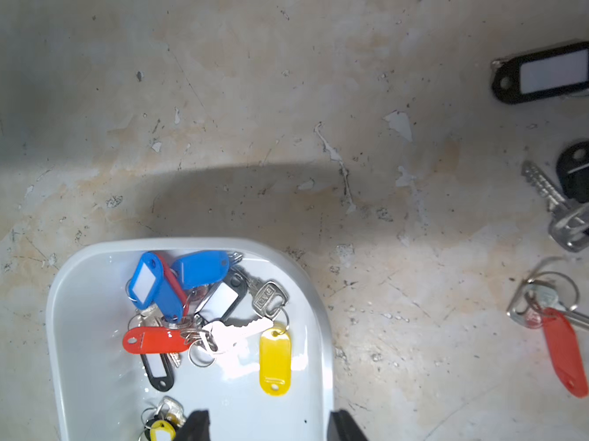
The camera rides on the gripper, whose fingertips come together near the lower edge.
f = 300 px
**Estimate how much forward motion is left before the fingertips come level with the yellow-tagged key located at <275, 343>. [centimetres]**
Still 9.9 centimetres.

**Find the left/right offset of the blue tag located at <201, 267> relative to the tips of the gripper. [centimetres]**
Something like 4.0 centimetres to the left.

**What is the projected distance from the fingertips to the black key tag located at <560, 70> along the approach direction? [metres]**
0.119 metres in the pointing direction.

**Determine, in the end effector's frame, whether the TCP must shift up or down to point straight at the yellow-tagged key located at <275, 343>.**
Move the gripper down.

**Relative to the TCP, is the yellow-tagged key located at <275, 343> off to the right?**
yes

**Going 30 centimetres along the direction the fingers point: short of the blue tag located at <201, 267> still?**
no

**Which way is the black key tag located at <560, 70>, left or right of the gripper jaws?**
Right, I think.

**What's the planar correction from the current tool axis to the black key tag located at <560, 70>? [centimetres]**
It's 15.8 centimetres to the right and 10.2 centimetres up.

